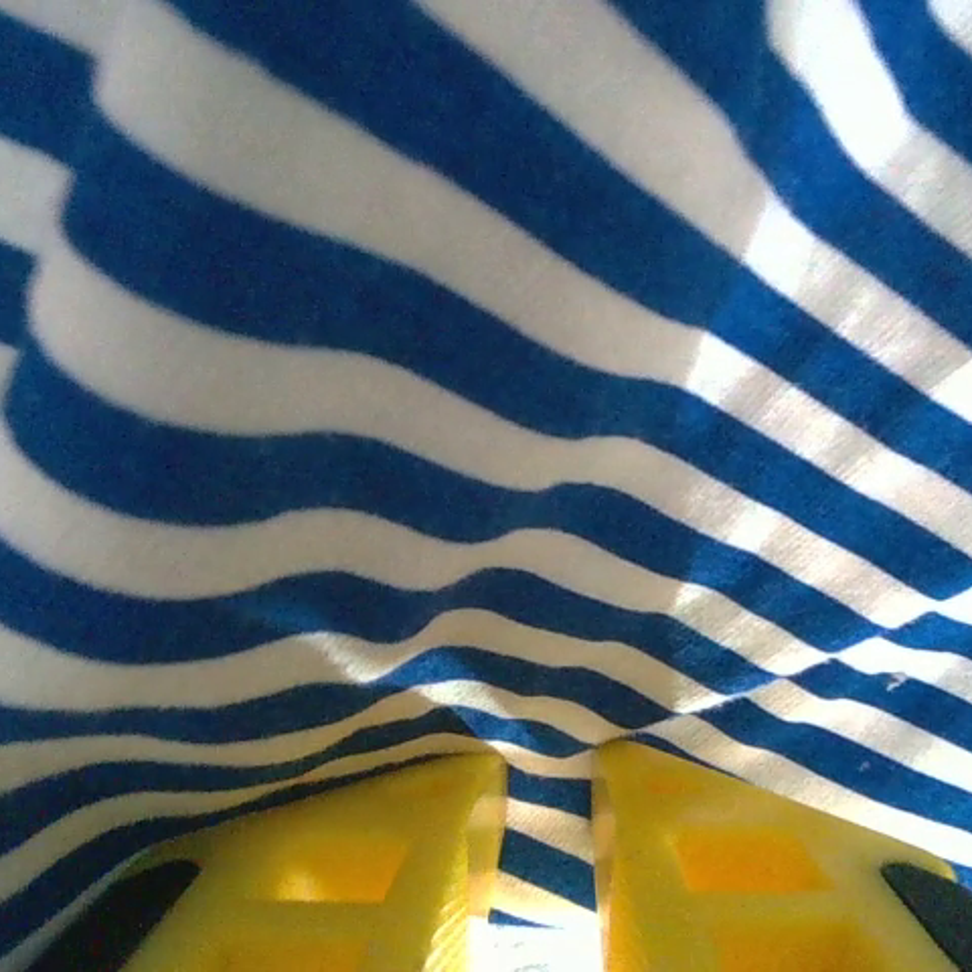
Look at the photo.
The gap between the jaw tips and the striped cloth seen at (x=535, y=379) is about 56 mm.
